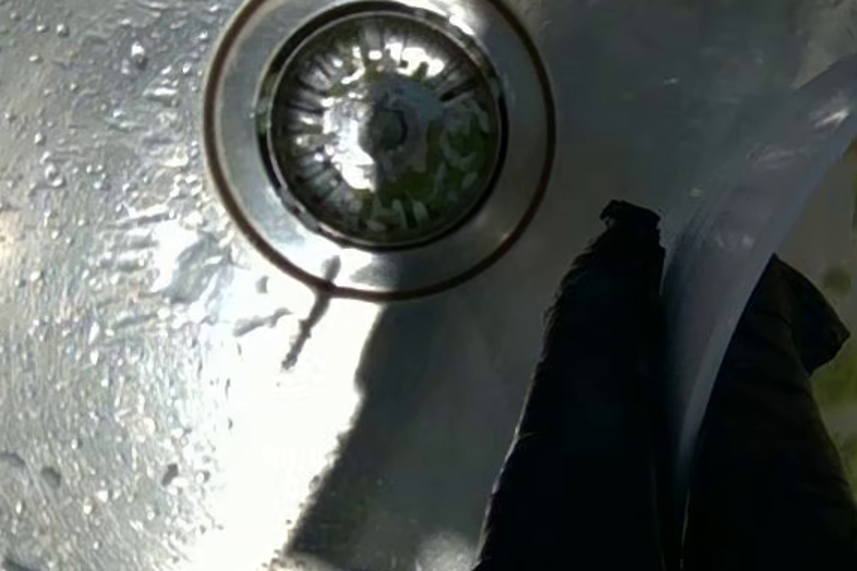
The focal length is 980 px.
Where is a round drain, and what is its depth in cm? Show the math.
Position in the image: (379, 92)
Endpoints: (206, 125), (550, 125)
Apparent size = 550 - 206 = 344 px
True size ≈ 11.9 cm
Distance = focal length × true size / apparent size = 980 × 11.9 / 344 = 33.9 cm
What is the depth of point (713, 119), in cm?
35.7
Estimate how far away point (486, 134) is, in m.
0.349
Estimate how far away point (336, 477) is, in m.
0.360
